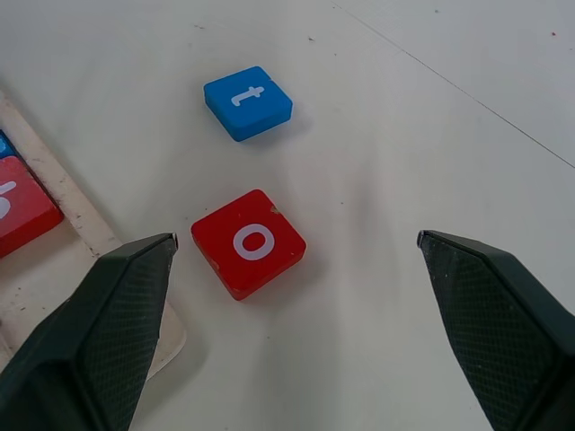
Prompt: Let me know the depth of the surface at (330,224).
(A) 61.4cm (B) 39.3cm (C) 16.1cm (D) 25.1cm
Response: C

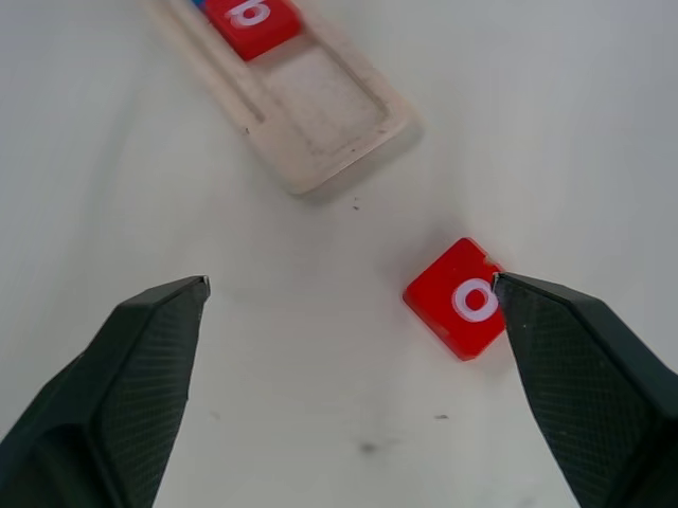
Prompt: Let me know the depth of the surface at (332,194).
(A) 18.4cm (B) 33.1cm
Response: A

